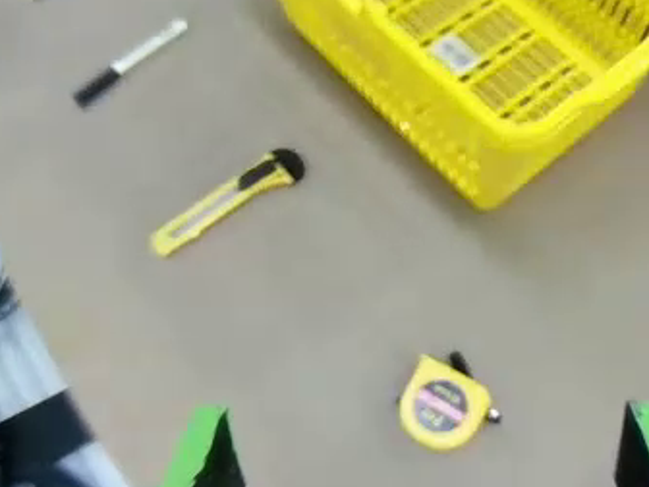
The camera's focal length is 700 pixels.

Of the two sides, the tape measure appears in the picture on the right.
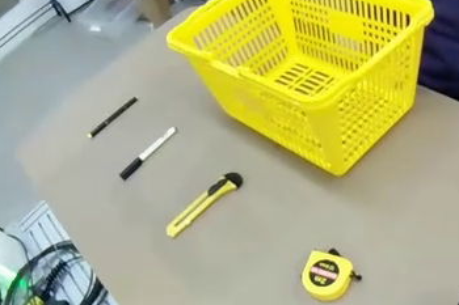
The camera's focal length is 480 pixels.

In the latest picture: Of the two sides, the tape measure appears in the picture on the right.
